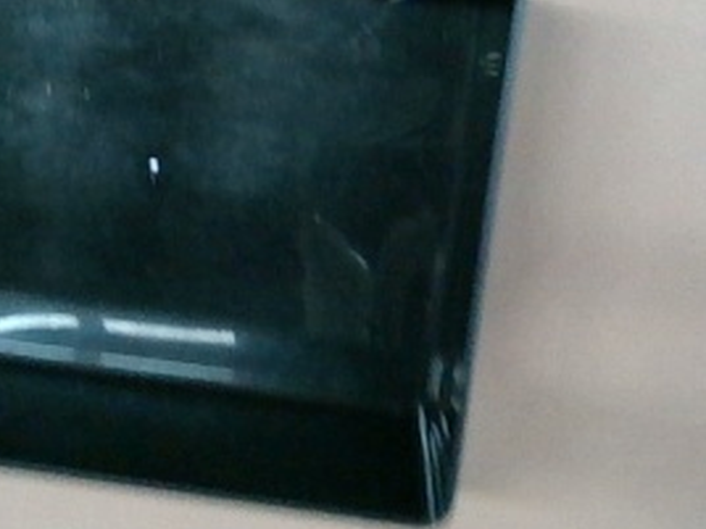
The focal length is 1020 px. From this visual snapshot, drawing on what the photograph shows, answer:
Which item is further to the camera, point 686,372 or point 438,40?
point 686,372

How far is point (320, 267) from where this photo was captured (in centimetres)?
51.6

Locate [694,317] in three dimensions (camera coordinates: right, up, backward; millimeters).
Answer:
(167, -25, -512)

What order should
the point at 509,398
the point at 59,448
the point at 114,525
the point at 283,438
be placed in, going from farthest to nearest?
1. the point at 114,525
2. the point at 509,398
3. the point at 283,438
4. the point at 59,448

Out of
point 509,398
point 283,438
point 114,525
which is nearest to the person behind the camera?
point 283,438

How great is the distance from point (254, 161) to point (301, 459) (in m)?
0.146

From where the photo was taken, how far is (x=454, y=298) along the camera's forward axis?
504mm

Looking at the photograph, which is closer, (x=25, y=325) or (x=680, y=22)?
(x=680, y=22)

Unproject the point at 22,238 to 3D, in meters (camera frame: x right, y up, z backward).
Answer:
(-0.172, 0.014, -0.523)

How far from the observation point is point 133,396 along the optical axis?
1.698 ft

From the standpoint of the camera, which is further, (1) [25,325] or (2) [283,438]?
(1) [25,325]

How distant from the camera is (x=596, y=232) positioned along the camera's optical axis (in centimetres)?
50.3

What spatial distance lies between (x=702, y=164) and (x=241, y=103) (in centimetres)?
22.3

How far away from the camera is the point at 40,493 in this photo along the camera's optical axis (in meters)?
0.563

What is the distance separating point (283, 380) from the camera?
1.754ft

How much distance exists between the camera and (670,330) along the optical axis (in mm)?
514

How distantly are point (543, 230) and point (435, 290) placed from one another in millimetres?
61

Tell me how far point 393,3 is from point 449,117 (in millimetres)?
60

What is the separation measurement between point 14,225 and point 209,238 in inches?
4.06

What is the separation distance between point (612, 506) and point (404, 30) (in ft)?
0.880

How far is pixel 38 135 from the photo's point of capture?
50.7 cm

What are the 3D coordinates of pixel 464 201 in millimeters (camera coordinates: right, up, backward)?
(54, 31, -496)

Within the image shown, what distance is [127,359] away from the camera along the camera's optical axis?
0.537 m
